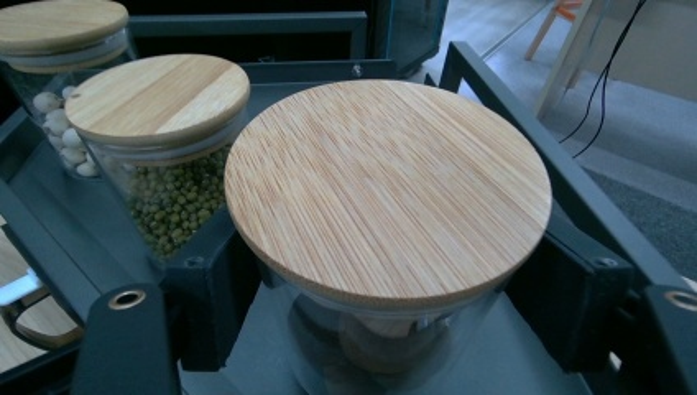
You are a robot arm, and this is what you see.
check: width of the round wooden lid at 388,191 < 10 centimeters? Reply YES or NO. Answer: YES
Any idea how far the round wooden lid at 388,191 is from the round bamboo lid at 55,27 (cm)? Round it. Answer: 21 centimeters
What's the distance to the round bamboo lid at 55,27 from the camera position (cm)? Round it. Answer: 18 centimeters
